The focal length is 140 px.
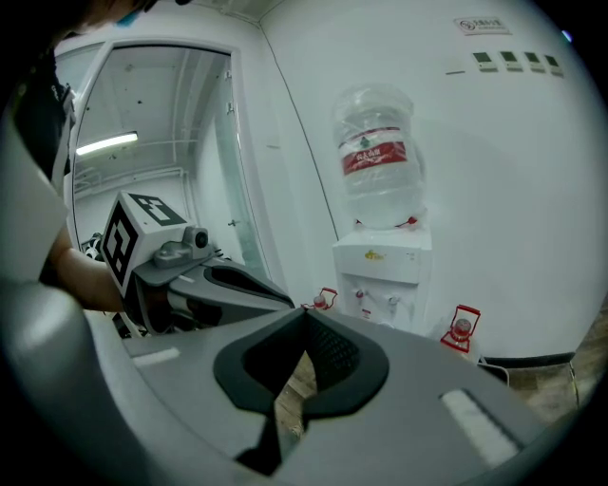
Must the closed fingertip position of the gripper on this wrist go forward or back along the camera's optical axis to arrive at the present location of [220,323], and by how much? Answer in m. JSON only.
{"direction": "back", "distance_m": 0.022}

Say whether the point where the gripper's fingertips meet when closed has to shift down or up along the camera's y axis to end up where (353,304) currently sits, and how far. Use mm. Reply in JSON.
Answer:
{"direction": "down", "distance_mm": 192}

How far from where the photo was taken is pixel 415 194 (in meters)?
0.337

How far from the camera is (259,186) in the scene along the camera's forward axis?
2.525ft

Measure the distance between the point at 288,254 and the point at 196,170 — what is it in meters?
3.670

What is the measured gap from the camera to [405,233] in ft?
1.255

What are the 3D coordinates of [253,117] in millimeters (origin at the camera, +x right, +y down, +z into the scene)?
(-328, -762, 700)

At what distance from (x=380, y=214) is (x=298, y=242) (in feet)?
2.002

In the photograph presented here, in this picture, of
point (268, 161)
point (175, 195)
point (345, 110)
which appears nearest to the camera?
point (345, 110)

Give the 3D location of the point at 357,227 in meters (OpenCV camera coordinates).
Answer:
(0.199, -0.049, 0.536)

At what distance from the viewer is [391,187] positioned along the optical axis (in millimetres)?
340

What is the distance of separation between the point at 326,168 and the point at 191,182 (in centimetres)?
431.6

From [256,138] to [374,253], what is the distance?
34.95 inches

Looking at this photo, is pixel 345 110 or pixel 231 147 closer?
pixel 345 110

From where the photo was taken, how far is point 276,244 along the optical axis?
2.791ft

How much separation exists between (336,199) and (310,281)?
1.968 feet

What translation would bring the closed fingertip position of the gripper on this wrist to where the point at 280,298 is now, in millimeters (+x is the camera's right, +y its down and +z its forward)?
(-16, 0, 16)

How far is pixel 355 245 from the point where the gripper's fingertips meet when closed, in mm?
347

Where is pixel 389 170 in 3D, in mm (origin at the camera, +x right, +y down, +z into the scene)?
(219, -182, 323)

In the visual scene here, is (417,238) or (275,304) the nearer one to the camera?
(275,304)

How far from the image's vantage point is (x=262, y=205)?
31.03 inches

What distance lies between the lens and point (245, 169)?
71.3 centimetres

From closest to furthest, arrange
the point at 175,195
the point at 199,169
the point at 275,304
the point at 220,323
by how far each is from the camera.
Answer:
the point at 220,323, the point at 275,304, the point at 199,169, the point at 175,195

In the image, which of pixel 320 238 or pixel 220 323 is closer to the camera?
pixel 220 323

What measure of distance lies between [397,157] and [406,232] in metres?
0.219

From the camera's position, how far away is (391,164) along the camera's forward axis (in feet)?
1.037

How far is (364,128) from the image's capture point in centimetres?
31.3
